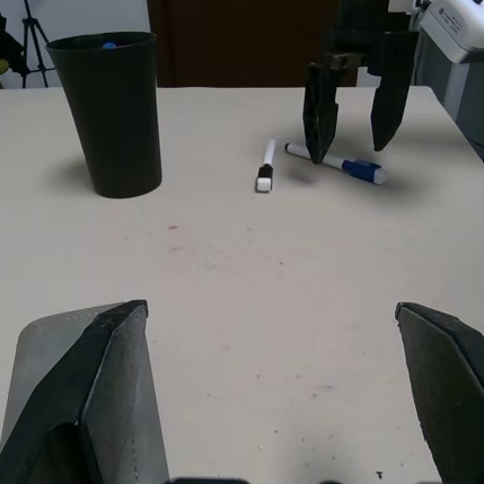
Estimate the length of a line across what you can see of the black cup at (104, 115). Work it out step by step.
Actual size ≈ 12.9 cm
Edges: (100, 34), (109, 196)
Size in pixels = √((109 - 100)² + (196 - 34)²) = 162 px
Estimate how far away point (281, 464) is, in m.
0.169
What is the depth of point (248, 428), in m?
0.183
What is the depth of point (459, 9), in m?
0.242
